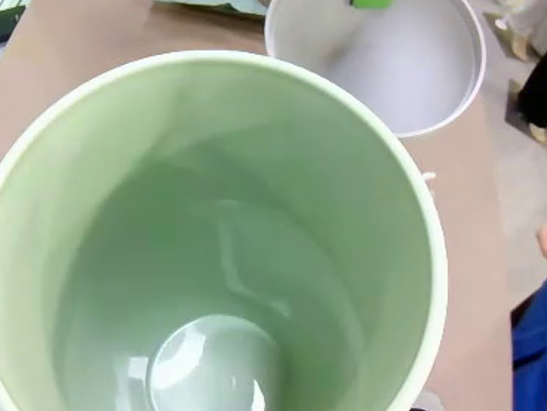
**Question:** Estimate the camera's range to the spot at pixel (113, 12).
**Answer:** about 601 mm

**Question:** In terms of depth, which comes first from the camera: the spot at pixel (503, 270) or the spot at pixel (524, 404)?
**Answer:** the spot at pixel (503, 270)

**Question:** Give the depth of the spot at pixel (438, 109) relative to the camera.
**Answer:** about 273 mm

